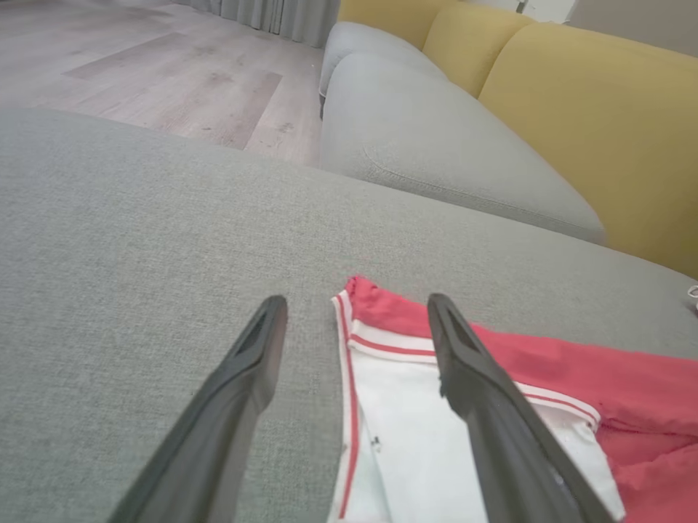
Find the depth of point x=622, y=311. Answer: 343 mm or so.
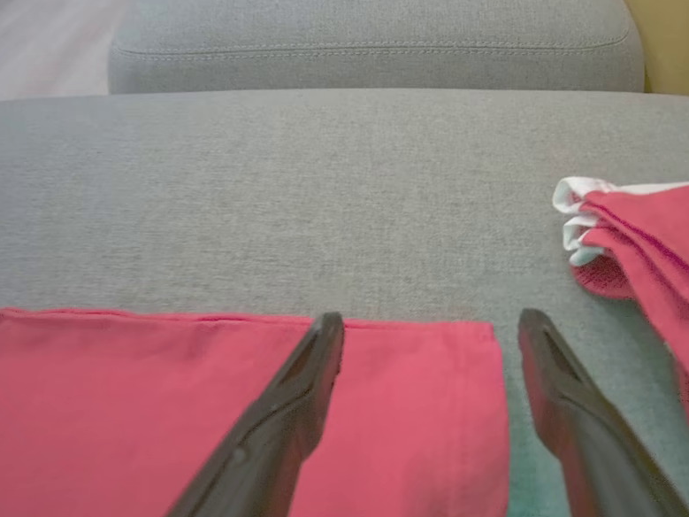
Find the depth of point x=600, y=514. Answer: 55 mm or so.
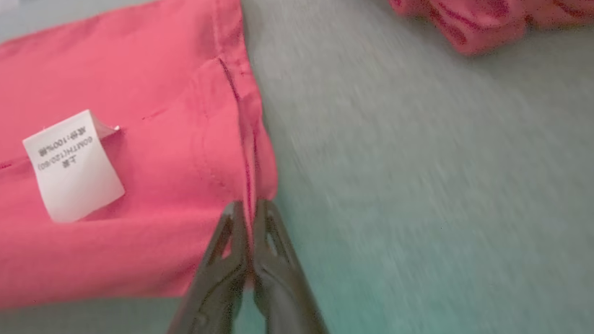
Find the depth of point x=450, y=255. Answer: 139 mm or so.
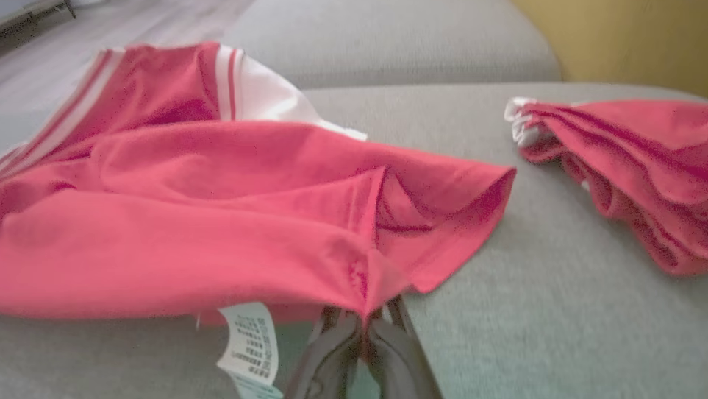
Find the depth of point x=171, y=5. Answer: 2595 mm or so.
